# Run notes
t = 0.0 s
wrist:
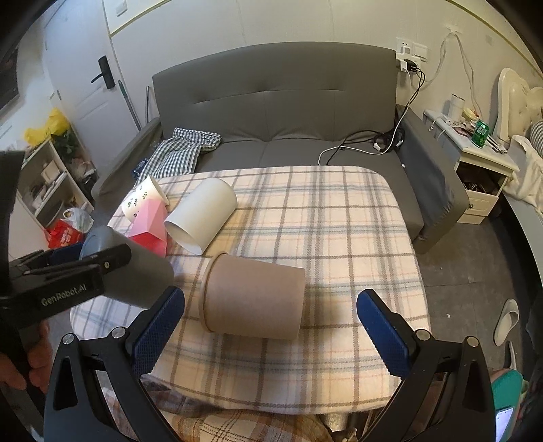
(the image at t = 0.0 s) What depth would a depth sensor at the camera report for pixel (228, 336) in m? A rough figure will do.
Approx. 0.21 m
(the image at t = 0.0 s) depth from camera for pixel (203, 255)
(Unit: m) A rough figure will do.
Approx. 0.29 m
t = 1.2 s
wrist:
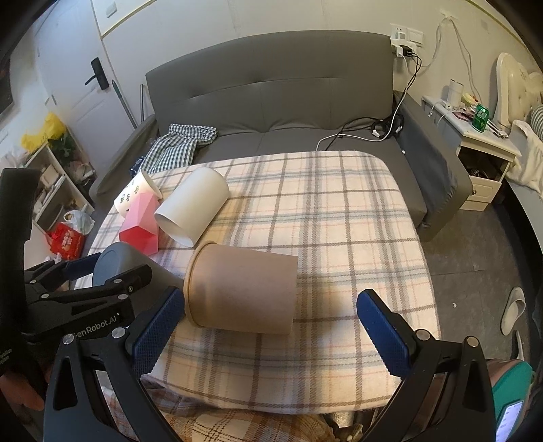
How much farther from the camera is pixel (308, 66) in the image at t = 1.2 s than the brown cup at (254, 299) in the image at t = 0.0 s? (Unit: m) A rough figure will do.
0.46 m
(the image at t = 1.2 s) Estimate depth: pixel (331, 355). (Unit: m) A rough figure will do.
Approx. 0.17 m
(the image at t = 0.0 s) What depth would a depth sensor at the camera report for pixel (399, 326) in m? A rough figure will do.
Approx. 0.07 m
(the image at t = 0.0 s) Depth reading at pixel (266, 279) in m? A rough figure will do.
Approx. 0.17 m
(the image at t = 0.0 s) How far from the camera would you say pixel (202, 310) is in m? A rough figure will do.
Approx. 0.16 m
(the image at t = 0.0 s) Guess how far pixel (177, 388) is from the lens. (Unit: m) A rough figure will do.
Approx. 0.17 m
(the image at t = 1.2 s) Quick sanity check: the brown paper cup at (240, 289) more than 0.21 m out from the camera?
Nope
